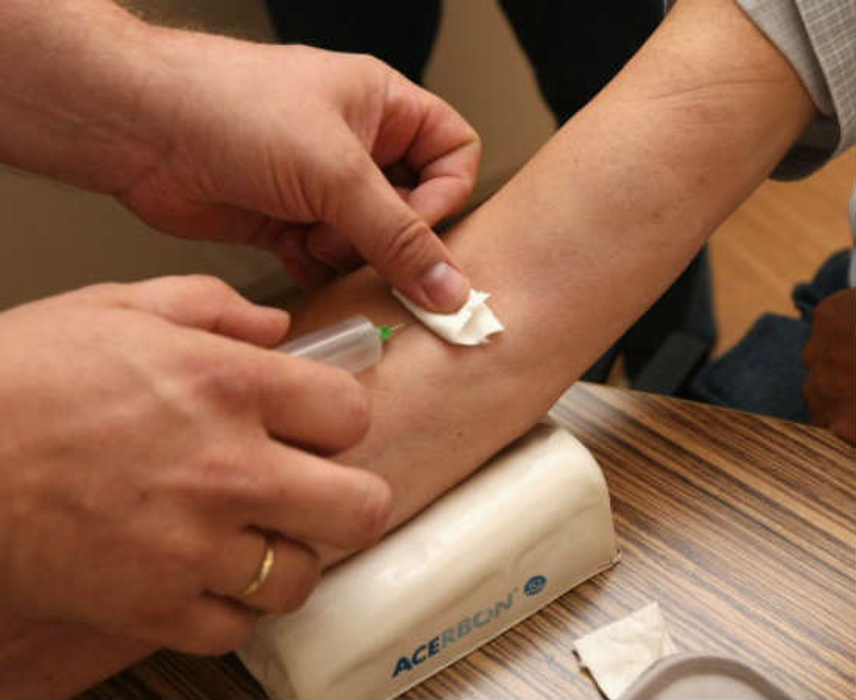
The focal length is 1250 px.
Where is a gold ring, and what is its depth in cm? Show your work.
Position in the image: (262, 570)
Endpoints: (248, 596), (273, 545)
Apparent size = √((273 − 248)² + (596 − 545)²) = 57 px
Actual size ≈ 2.0 cm
Depth = focal length × actual size ÷ apparent size = 1250 × 2.0 ÷ 57 = 43.9 cm
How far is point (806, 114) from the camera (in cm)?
54.3
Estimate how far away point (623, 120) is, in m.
0.532
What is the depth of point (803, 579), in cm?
49.9
